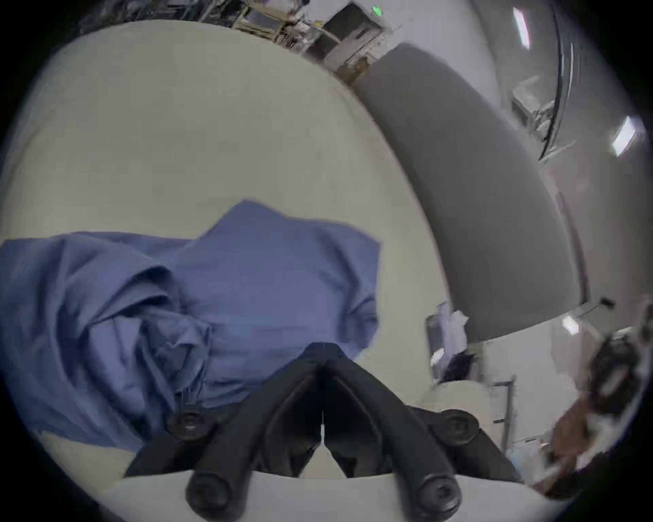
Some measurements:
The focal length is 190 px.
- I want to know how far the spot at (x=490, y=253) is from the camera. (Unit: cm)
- It's roughly 47 cm from the lens.
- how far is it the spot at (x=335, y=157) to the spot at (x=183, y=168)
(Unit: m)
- I get 0.28 m.
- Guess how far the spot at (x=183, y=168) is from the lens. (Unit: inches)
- Roughly 6 in.
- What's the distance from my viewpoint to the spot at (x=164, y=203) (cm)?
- That's 12 cm.
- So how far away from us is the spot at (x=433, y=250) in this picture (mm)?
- The camera is 575 mm from the spot at (x=433, y=250).
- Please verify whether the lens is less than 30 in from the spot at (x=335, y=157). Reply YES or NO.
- YES
